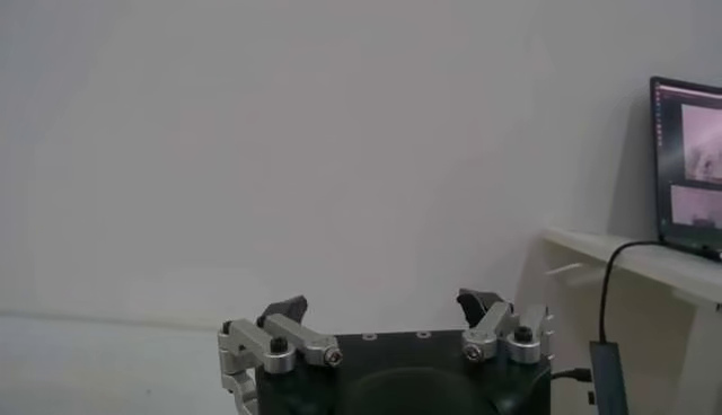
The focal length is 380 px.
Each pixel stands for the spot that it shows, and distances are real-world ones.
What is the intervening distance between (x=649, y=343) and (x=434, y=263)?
0.947 ft

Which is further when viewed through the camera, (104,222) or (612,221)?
(612,221)

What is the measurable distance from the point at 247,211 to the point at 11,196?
307 mm

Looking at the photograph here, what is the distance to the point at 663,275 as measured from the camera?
0.357m

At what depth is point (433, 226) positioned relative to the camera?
0.553 metres

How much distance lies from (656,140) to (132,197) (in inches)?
29.30

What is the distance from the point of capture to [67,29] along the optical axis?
18.66 inches

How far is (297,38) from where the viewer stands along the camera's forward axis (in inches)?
19.65

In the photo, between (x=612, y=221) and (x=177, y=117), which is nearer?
(x=177, y=117)

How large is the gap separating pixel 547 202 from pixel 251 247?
445 mm

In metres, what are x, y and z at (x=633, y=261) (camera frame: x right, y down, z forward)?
(0.285, 0.052, 0.395)

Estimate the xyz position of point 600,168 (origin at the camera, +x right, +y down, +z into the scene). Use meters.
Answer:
(0.360, -0.066, 0.567)

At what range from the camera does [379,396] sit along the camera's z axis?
0.406 ft

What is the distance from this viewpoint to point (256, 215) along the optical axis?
20.72 inches

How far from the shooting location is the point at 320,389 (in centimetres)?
13.0

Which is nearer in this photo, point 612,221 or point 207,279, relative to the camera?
point 207,279

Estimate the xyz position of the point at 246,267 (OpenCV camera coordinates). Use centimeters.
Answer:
(-17.0, 8.0, 53.5)

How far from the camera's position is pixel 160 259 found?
20.55 inches

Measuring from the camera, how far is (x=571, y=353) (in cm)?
57.0

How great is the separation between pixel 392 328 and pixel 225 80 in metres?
0.428

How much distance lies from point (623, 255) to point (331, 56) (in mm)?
430
